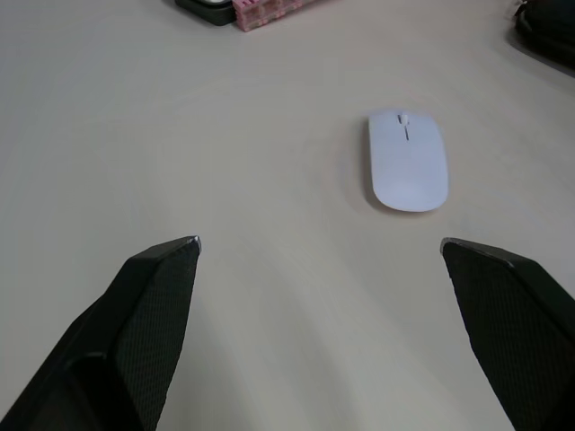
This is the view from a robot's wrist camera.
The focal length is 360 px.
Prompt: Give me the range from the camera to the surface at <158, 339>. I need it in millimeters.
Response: about 70 mm

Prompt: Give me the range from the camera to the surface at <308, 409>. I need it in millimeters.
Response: about 167 mm

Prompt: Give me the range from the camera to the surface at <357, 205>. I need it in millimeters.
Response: about 252 mm

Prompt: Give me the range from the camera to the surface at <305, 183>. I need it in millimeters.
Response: about 267 mm

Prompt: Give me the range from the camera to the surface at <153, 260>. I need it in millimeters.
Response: about 75 mm

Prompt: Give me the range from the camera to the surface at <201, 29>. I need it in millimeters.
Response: about 435 mm

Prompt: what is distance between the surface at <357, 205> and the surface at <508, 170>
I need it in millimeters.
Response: about 127 mm

